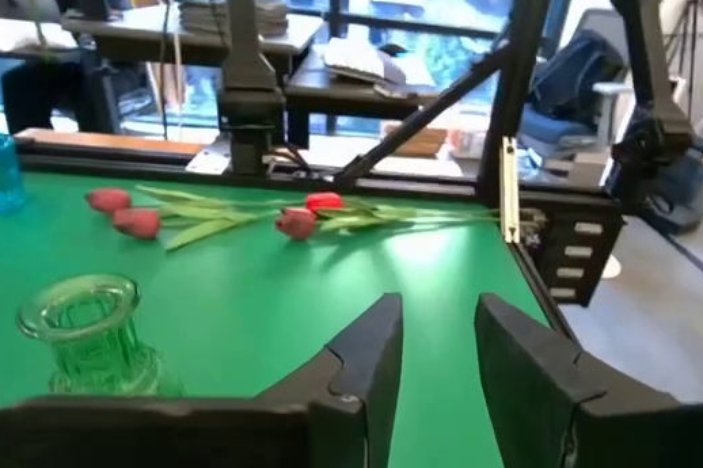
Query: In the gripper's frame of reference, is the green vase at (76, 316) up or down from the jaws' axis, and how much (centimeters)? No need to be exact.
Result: down by 6
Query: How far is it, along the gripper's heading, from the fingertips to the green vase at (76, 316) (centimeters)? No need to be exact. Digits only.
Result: 9
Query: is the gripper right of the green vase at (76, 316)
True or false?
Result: true
